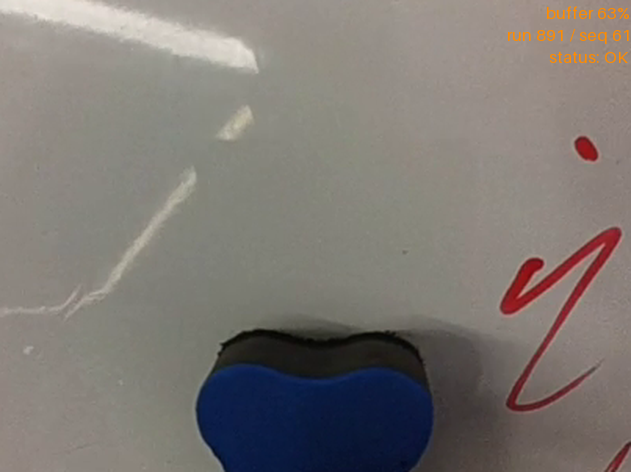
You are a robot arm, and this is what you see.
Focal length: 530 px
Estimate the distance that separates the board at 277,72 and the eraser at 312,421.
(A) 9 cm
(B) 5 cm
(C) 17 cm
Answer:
B
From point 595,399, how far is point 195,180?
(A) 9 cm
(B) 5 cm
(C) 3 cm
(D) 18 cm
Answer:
A
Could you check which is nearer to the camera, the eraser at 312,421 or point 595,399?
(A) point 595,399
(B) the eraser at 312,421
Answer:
B
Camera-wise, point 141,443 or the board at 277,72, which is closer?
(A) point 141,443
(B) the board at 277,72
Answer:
B
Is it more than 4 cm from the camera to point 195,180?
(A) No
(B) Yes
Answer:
B
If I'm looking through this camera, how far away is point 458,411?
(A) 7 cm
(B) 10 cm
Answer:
B
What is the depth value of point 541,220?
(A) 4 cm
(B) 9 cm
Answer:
B
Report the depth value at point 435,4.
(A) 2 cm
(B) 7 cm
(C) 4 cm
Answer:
B
